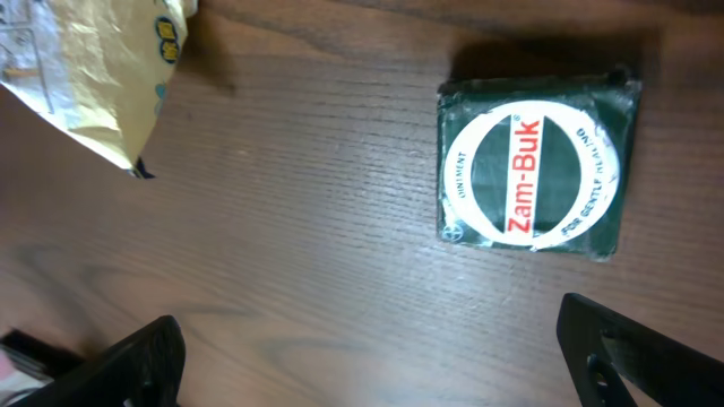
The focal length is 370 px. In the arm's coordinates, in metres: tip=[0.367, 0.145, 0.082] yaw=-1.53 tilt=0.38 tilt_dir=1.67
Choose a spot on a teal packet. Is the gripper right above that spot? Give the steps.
Teal packet: at (536, 133)
Going straight down, the gripper lands at: (432, 196)
Error right in the image ~ 0.037 m
Error up in the image ~ 0.041 m
Image right, in the arm's axes = (cos(yaw), sin(yaw)) = (cos(-1.53), sin(-1.53)) = (0.041, -0.999)
Image up, in the arm's axes = (-sin(yaw), cos(yaw)) = (0.999, 0.041)
Move = error right * image right + error up * image up = 0.037 * (0.041, -0.999) + 0.041 * (0.999, 0.041) = (0.042, -0.035) m
Target = tip + move = (0.367, 0.145) + (0.042, -0.035) = (0.409, 0.110) m
Distance to move = sqrt(0.042**2 + (-0.035)**2) = 0.055 m
Lined up (within 0.02 m)? 0.055 >= 0.02, so no
